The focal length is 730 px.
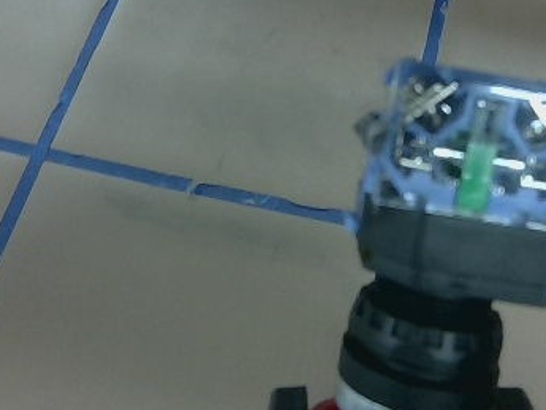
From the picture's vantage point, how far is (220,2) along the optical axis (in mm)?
542

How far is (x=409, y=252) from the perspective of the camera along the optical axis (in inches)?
4.99

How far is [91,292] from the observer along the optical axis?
45.9 centimetres

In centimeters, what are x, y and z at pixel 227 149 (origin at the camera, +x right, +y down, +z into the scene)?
(-3.0, -3.7, 49.1)

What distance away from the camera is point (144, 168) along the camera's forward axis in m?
0.49

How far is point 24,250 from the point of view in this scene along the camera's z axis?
0.47 m

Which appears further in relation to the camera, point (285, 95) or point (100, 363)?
point (285, 95)

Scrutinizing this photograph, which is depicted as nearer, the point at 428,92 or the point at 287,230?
the point at 428,92

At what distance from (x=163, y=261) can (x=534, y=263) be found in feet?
1.18

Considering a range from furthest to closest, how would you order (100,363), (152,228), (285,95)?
1. (285,95)
2. (152,228)
3. (100,363)

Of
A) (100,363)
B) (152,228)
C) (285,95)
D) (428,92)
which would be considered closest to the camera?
(428,92)

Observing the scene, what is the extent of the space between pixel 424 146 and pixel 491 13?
433mm

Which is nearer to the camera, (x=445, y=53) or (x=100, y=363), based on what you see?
(x=100, y=363)

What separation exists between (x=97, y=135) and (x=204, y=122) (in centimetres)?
7.2

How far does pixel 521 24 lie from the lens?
1.685ft

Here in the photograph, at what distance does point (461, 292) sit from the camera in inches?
4.96

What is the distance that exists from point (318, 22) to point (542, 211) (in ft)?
1.39

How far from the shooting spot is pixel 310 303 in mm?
444

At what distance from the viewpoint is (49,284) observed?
1.522 ft

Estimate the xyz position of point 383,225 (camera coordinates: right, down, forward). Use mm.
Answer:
(19, 4, 128)

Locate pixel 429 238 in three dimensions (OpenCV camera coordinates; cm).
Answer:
(2.7, 0.6, 12.6)

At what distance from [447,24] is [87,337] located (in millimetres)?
322

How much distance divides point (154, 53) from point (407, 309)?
0.43 metres
